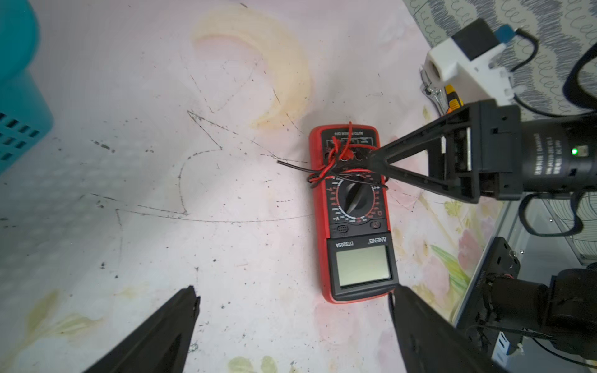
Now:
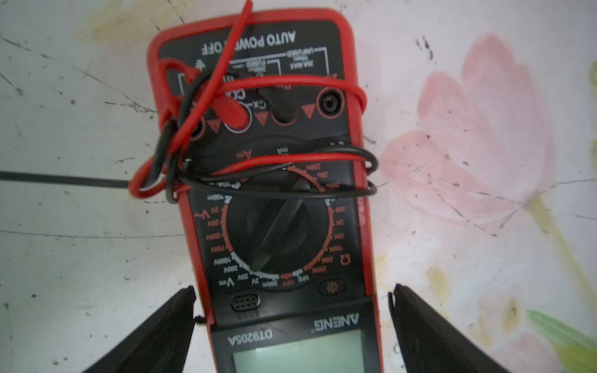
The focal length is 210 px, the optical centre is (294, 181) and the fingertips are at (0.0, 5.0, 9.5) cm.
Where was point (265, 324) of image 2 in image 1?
[350, 239]
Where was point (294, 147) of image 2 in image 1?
[362, 167]
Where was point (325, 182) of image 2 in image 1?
[373, 181]
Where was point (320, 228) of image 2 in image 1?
[371, 199]
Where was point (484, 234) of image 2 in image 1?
[408, 211]
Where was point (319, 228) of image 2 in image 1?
[370, 199]
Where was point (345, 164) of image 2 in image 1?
[378, 176]
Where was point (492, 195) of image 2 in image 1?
[407, 194]
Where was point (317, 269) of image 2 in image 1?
[369, 216]
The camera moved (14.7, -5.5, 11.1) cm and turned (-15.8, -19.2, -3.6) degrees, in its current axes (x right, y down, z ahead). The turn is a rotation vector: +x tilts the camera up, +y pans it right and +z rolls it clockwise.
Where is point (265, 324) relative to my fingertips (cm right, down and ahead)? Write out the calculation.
In image 1: (350, 239)
Lens distortion: small
Without the rotation = (350, 239) rotated by (15.8, 19.2, 3.6) degrees = (429, 190)
Shift in x = 429 − 265 = 164 px
Pixels from centre = 429 − 294 = 135 px
Depth = (focal length × move right − pixels from centre × move ahead) / shift = (210 × 14.7 − 135 × 11.1) / 164 = (3087 − 1498.5) / 164 = 1588.5 / 164 = 9.7 cm
Right of the camera ≈ -1.3 cm
Down from the camera ≈ 6.2 cm
Offset = (right, down, depth) − fingertips = (-1.3, 6.2, 9.7) − (0.0, 5.0, 9.5) = (-1.3, 1.2, 0.2) cm
Between the fingers? maybe
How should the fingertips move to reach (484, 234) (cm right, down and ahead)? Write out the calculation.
In image 1: (408, 211)
Lens distortion: small
Without the rotation = (408, 211) rotated by (15.8, 19.2, 3.6) degrees = (522, 164)
Shift in y = 164 − 234 = -70 px
Pixels from centre = 164 − 181 = -17 px
Depth = (focal length × move down − pixels from centre × move ahead) / shift = (210 × (-5.5) − (-17) × 11.1) / (-70) = (-1155 − (-188.7)) / (-70) = -966.3 / (-70) = 13.8 cm
Right of the camera ≈ 12.6 cm
Down from the camera ≈ 3.3 cm
Offset = (right, down, depth) − fingertips = (12.6, 3.3, 13.8) − (0.0, 5.0, 9.5) = (12.6, -1.7, 4.3) cm
Between the fingers? no
